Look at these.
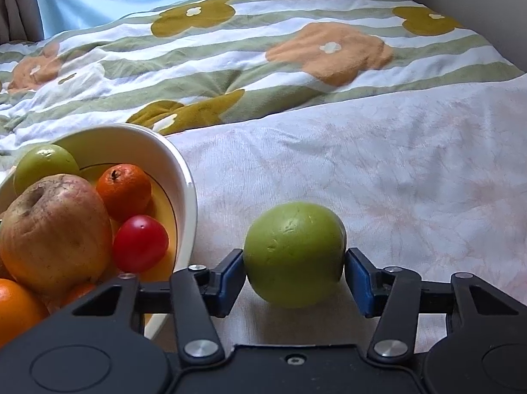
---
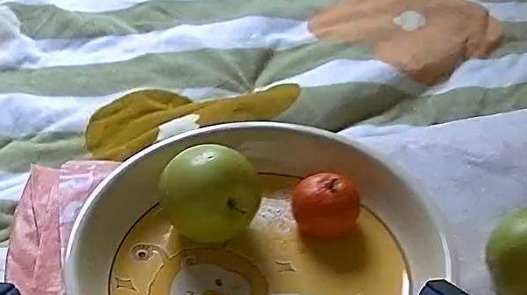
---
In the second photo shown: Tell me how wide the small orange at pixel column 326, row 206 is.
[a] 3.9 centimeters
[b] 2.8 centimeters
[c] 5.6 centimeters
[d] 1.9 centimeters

[a]

